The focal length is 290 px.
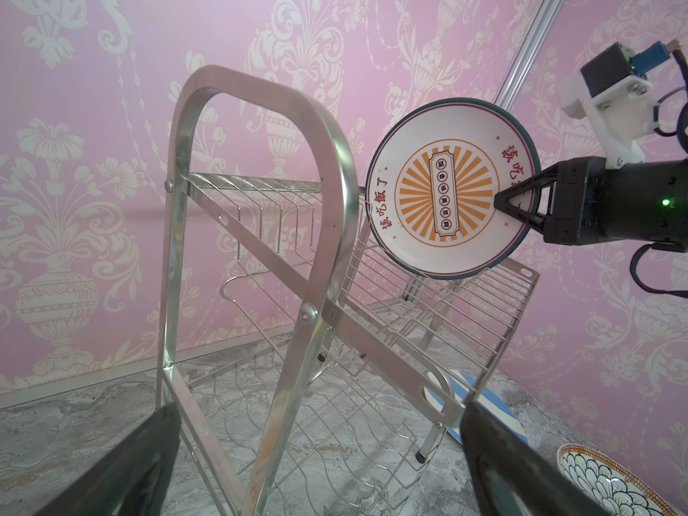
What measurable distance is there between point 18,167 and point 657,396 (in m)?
1.102

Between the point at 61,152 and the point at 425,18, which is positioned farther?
the point at 425,18

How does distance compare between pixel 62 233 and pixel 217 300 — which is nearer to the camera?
pixel 62 233

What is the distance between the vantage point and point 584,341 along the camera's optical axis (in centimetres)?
72.6

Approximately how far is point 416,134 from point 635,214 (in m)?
0.224

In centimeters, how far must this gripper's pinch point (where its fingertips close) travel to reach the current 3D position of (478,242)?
31.9

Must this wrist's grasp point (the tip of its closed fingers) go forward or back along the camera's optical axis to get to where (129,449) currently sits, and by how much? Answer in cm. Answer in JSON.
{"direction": "back", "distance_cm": 2.8}

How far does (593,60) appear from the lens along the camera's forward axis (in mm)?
251

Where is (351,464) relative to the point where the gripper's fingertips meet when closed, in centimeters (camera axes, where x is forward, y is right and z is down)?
(33.4, 1.7, 23.4)

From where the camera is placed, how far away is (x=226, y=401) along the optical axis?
1.440 ft

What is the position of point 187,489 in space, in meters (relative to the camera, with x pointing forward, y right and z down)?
(0.327, -0.184, 0.254)

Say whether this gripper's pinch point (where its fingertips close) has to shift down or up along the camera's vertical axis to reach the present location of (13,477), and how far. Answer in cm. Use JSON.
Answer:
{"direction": "down", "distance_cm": 16.8}

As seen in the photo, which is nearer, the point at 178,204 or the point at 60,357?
the point at 178,204

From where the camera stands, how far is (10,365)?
34.0cm

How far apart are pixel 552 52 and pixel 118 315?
3.437ft

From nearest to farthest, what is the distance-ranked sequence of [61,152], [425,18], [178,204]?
[178,204], [61,152], [425,18]

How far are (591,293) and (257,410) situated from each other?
2.505 ft

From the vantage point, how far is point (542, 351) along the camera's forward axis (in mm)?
784

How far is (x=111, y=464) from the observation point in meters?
0.063

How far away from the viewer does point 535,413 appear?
27.21 inches

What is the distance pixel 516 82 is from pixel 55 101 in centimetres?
92.6

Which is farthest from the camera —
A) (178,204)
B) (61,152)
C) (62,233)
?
(62,233)

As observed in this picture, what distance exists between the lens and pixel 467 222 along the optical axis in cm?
36.8

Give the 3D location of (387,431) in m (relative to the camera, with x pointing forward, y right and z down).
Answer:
(0.504, 0.071, 0.275)

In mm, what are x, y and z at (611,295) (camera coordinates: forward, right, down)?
(690, 585, 76)

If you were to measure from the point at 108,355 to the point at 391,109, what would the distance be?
2.076 feet

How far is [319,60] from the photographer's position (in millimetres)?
428
